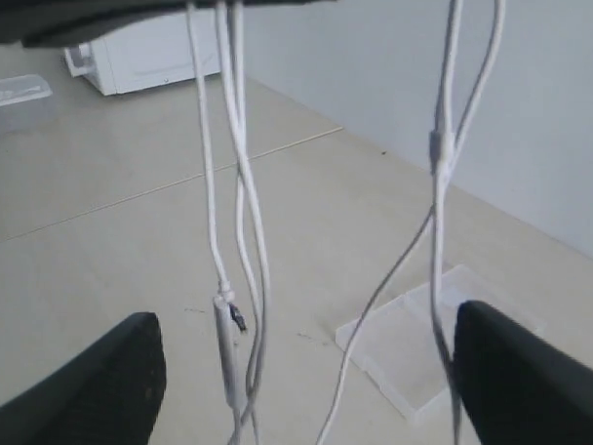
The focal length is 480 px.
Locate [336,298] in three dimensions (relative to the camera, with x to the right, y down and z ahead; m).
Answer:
(0.046, 0.085, 0.544)

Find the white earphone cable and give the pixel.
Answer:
[240,234]

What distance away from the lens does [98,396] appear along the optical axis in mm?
84

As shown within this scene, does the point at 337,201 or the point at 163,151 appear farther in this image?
the point at 163,151

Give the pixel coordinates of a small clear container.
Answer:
(19, 90)

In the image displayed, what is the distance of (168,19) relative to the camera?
1007 mm

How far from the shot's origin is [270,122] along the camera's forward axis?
36.49 inches

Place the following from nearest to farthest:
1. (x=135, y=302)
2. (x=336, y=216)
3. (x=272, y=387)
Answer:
(x=272, y=387)
(x=135, y=302)
(x=336, y=216)

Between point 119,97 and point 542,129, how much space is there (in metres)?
0.84

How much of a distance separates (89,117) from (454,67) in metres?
0.70

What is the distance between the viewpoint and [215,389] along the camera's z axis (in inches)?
17.84

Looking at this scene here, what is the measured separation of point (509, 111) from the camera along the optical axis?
2.005 ft

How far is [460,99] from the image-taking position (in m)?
0.66

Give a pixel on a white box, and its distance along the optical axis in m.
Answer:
(156, 51), 1.025 m

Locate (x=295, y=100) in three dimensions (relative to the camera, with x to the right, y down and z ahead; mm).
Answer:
(-3, -259, 1009)

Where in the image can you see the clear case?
(418, 348)

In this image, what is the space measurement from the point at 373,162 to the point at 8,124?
675mm

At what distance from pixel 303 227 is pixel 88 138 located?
48.4cm

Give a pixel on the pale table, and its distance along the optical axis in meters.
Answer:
[107, 237], 0.641 meters

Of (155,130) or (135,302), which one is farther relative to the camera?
(155,130)

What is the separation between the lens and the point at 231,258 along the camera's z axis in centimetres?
60.2

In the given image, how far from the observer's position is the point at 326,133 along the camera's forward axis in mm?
887
